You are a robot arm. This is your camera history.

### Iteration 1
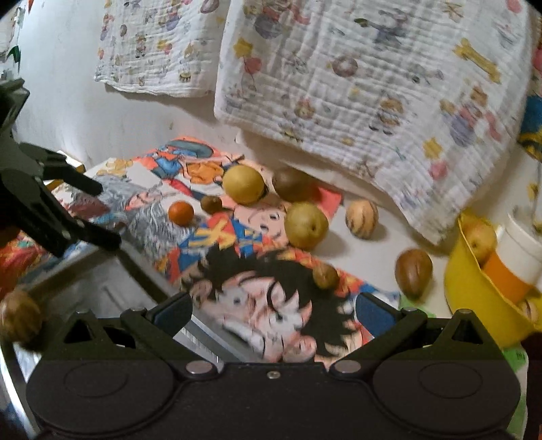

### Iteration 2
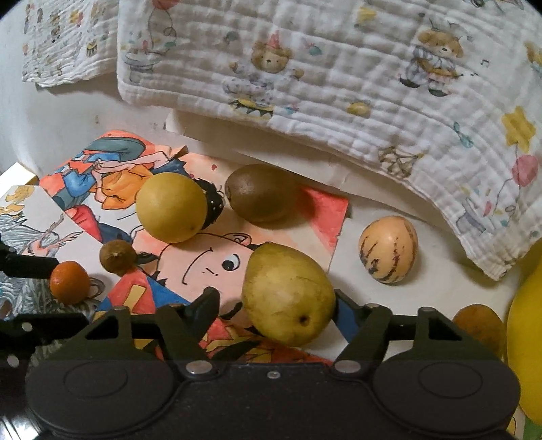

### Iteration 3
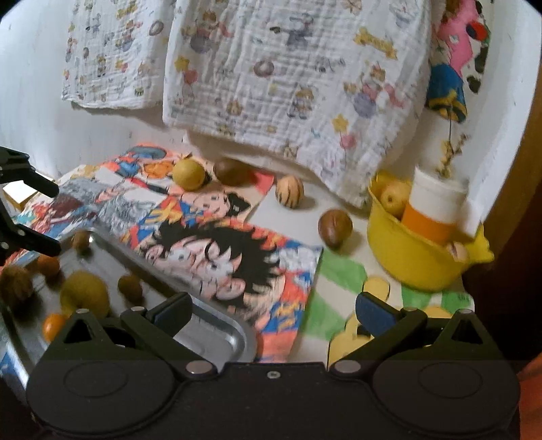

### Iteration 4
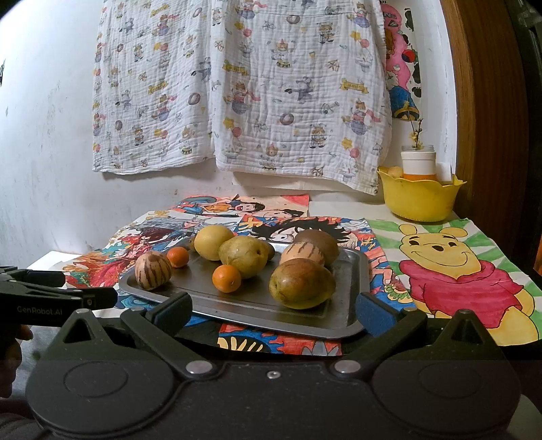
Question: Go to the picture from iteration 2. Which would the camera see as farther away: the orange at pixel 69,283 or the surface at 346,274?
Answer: the surface at 346,274

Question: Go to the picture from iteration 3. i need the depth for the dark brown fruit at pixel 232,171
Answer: 45.4 centimetres

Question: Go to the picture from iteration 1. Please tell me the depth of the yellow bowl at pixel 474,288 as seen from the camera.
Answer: 21.5 centimetres

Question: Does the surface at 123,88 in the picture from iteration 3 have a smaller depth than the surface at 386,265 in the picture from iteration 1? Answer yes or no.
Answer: no

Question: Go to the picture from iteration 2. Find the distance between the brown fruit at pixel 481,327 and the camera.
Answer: 12.5 centimetres

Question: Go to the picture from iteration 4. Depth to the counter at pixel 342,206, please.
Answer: 62.7 centimetres

